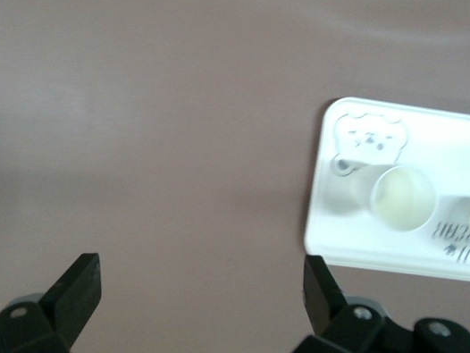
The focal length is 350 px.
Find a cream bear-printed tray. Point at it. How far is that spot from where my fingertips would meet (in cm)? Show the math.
Where the fingertips would meet: at (201, 273), depth ≈ 16.4 cm
Cream bear-printed tray: at (459, 149), depth ≈ 46.7 cm
Ahead = object depth - fingertip depth = 46.7 - 16.4 = 30.3 cm
Right of the fingertips ≈ 33.1 cm
Down from the fingertips ≈ -5.2 cm
Distance = sqrt(ahead^2 + right^2 + down^2) = sqrt(30.3^2 + 33.1^2 + (-5.2)^2) = 45.2 cm
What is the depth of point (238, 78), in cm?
45.3
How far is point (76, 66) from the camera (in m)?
0.444
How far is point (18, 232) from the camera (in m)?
0.452
